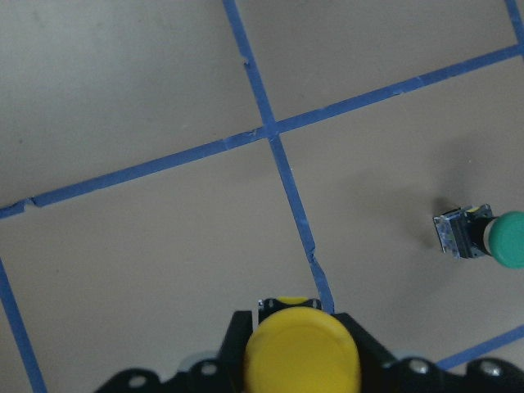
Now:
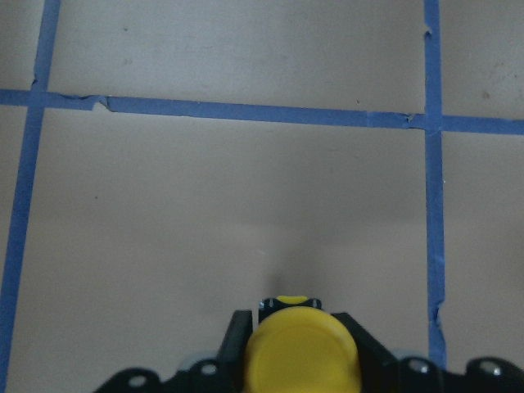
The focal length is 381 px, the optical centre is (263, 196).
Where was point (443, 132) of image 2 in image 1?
[280, 134]
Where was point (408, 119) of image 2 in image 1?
[253, 134]
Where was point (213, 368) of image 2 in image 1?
on the gripper
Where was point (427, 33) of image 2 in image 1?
[245, 63]
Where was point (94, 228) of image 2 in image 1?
[66, 292]
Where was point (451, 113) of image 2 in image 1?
[281, 118]
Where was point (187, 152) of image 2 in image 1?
[108, 216]
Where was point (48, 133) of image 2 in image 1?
[1, 241]
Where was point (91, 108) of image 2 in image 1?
[23, 210]
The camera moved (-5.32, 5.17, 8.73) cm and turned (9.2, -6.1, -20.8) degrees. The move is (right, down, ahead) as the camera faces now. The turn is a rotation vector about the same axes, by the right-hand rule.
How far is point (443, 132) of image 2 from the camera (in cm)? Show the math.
Match in image 1: (280, 134)
Lens distortion: small
Without the rotation = (280, 134) rotated by (-9.2, 6.1, 20.8) degrees = (330, 211)
Disparity in x = 330 − 443 = -113 px
Pixels from centre = 330 − 263 = 67 px
Depth = (focal length × move right − pixels from centre × move ahead) ÷ disparity = (381 × (-5.32) − 67 × 8.73) ÷ (-113) = (-2026.92 − 584.91) ÷ (-113) = -2611.83 ÷ (-113) = 23.1 cm
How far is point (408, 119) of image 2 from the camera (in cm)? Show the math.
Match in image 1: (253, 134)
Lens distortion: small
Without the rotation = (253, 134) rotated by (-9.2, 6.1, 20.8) degrees = (304, 202)
Disparity in x = 304 − 408 = -104 px
Pixels from centre = 304 − 263 = 41 px
Depth = (focal length × move right − pixels from centre × move ahead) ÷ disparity = (381 × (-5.32) − 41 × 8.73) ÷ (-104) = (-2026.92 − 357.93) ÷ (-104) = -2384.85 ÷ (-104) = 22.9 cm
